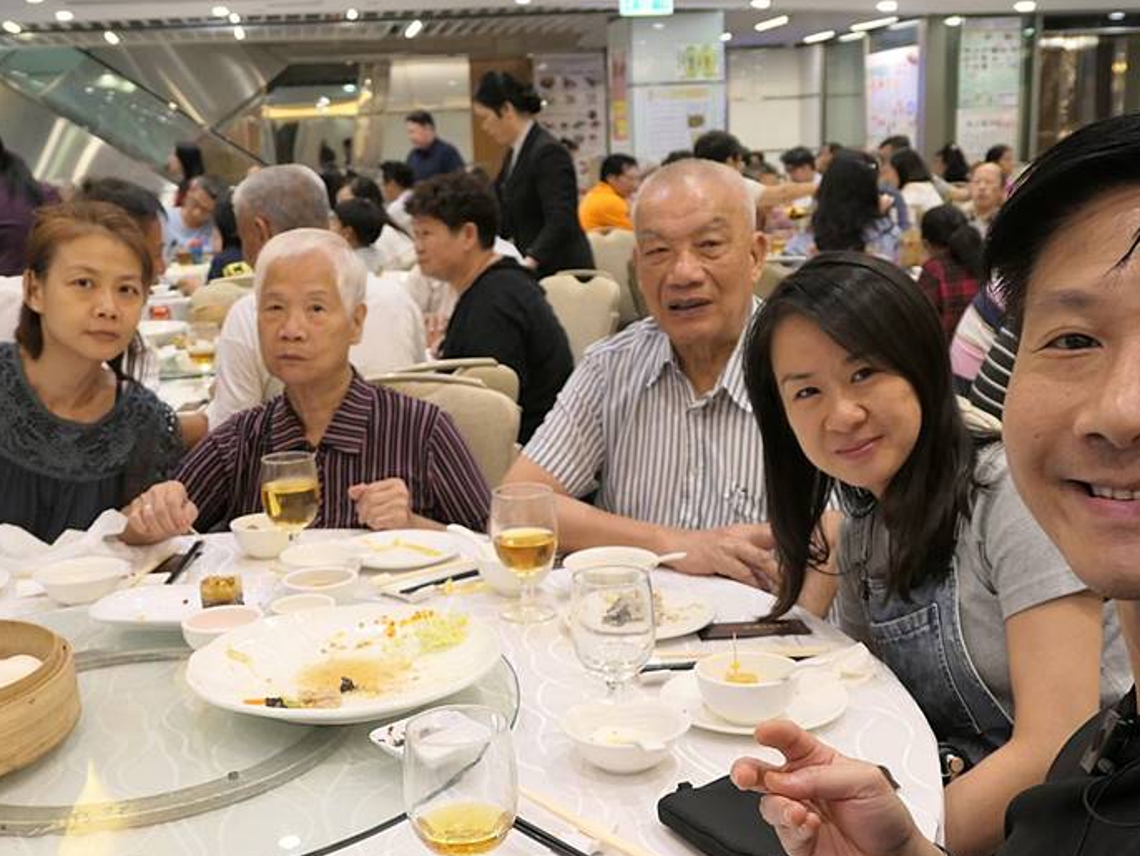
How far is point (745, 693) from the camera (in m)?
1.234
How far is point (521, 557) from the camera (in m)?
1.567
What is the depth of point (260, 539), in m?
1.905
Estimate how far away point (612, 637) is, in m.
1.230
